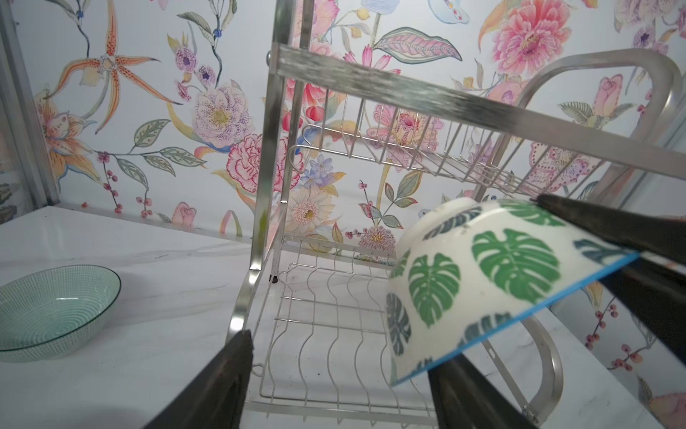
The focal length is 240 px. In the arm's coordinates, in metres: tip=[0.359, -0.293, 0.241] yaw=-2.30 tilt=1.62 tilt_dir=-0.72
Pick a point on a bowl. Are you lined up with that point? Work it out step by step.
Bowl: at (482, 282)
Spot straight below the gripper: below the image
Offset right in the image ≈ 0.038 m
Offset up in the image ≈ -0.004 m
Image right, in the arm's axes = (cos(yaw), sin(yaw)) = (cos(-2.30), sin(-2.30)) = (-0.666, -0.746)
Image up, in the arm's axes = (-sin(yaw), cos(yaw)) = (0.746, -0.666)
Move = offset right · image right + offset up · image up = 0.038 · (-0.666, -0.746) + (-0.004) · (0.746, -0.666) = (-0.028, -0.026) m
New position = tip + move = (0.359, -0.293) + (-0.028, -0.026) = (0.331, -0.319) m
Length of the move = √((-0.028)² + (-0.026)²) = 0.038 m
Lined up (within 0.02 m)? 0.038 ≥ 0.02, so no
